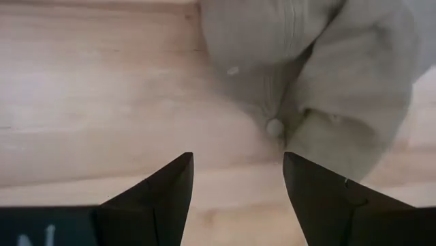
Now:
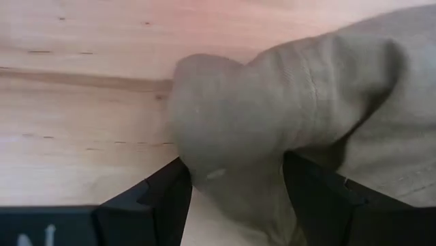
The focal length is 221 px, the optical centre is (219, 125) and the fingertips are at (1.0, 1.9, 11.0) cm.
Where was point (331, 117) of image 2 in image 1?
[304, 27]
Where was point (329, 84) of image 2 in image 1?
[302, 3]
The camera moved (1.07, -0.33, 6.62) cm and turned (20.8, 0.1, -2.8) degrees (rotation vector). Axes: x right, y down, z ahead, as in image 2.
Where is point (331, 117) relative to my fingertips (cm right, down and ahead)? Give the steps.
Same point in image 1: (304, 27)
Lens distortion: small
Corrected for the turn = (304, 27) rotated by (-20.8, -0.1, 2.8) degrees = (299, 117)
Disparity in x = 299 - 331 = -32 px
Pixels from centre = 299 - 219 = 80 px
Depth = (focal length * move right - pixels from centre * move ahead) / disparity = (221 * 1.07 - 80 * 6.62) / (-32) = (236.47 - 529.6) / (-32) = -293.13 / (-32) = 9.2 cm
Right of the camera = (x - centre x) * depth / focal length = (331 - 219) * 9.2 / 221 = 4.7 cm
Down from the camera = (y - centre y) * depth / focal length = (117 - 125) * 9.2 / 221 = -0.3 cm
Offset = (right, down, depth) - fingertips = (4.7, -0.3, 9.2) - (1.0, 1.9, 11.0) = (3.7, -2.2, -1.8) cm
Between the fingers? no
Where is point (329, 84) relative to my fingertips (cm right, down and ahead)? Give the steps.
Same point in image 1: (302, 3)
Lens distortion: small
Corrected for the turn = (302, 3) rotated by (-20.8, -0.1, 2.8) degrees = (296, 97)
Disparity in x = 296 - 329 = -33 px
Pixels from centre = 296 - 219 = 77 px
Depth = (focal length * move right - pixels from centre * move ahead) / disparity = (221 * 1.07 - 77 * 6.62) / (-33) = (236.47 - 509.74) / (-33) = -273.27 / (-33) = 8.3 cm
Right of the camera = (x - centre x) * depth / focal length = (329 - 219) * 8.3 / 221 = 4.1 cm
Down from the camera = (y - centre y) * depth / focal length = (84 - 125) * 8.3 / 221 = -1.5 cm
Offset = (right, down, depth) - fingertips = (4.1, -1.5, 8.3) - (1.0, 1.9, 11.0) = (3.1, -3.4, -2.7) cm
Between the fingers? no
